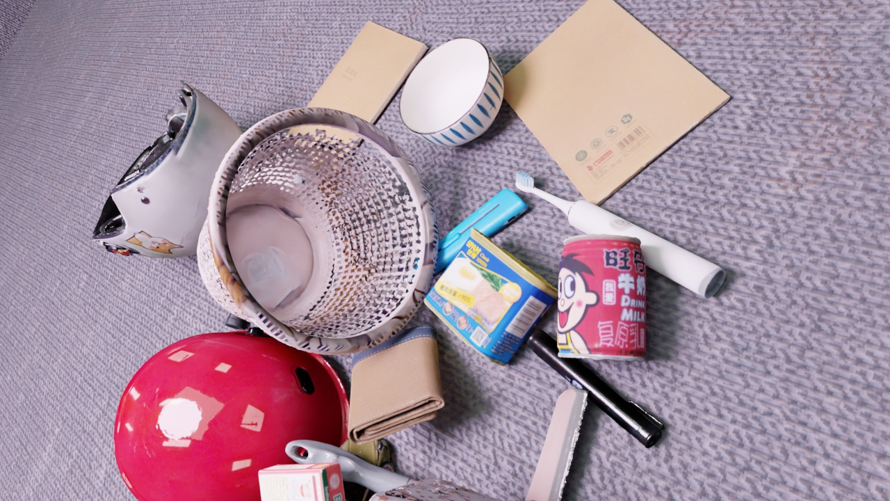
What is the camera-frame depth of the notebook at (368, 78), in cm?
85.3
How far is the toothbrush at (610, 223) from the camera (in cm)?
55.4
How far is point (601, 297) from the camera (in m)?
0.46
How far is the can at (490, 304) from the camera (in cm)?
57.6
